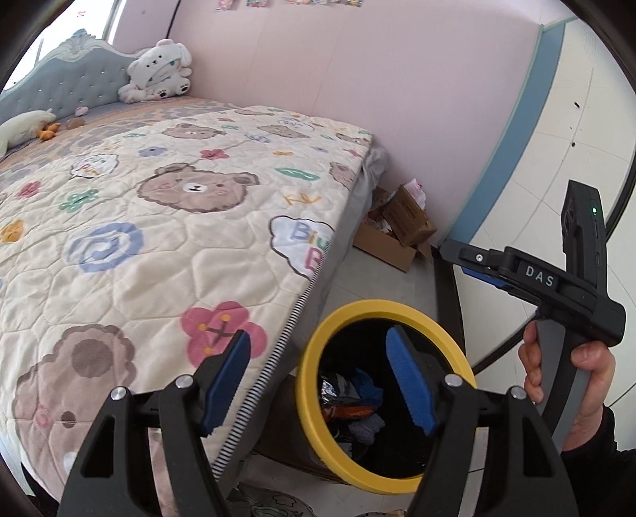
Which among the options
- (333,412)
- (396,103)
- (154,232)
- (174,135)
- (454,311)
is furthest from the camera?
(396,103)

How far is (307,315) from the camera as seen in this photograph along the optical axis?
12.48 inches

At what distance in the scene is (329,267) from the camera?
458 mm

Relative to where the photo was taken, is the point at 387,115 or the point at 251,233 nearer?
the point at 251,233

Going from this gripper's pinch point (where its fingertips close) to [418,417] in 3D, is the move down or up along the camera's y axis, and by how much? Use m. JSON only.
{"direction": "down", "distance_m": 0.018}

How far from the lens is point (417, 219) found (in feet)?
4.219

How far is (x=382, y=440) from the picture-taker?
402 millimetres

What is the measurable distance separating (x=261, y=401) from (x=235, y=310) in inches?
3.83

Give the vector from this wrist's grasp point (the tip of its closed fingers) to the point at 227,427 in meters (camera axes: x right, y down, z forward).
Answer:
(-0.074, 0.094, 0.030)

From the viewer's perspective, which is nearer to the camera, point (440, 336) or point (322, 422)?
point (322, 422)

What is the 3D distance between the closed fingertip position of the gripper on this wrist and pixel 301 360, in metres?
0.142

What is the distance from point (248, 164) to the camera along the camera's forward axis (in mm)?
539

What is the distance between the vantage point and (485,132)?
1.100 metres

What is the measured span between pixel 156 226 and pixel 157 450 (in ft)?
0.921

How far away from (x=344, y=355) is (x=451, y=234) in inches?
58.62

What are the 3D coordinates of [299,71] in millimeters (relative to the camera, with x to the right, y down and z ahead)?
(-132, -1378, 1270)

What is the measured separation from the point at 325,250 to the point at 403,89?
4.770 feet

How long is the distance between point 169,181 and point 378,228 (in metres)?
1.288

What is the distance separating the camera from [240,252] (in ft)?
1.010

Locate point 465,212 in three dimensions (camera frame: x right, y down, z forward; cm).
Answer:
(98.1, -39.1, 139.4)

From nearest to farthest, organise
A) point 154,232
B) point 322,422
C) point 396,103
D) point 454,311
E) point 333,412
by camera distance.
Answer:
point 322,422
point 154,232
point 333,412
point 454,311
point 396,103

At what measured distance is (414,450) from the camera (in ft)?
1.033

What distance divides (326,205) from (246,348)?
41.0 cm

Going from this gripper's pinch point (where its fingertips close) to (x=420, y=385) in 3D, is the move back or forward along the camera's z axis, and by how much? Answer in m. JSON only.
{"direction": "back", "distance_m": 0.054}

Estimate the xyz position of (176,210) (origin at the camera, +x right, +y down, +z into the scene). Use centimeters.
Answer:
(-22.2, -9.5, 32.7)

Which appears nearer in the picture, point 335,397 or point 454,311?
point 335,397

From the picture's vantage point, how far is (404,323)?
365 mm
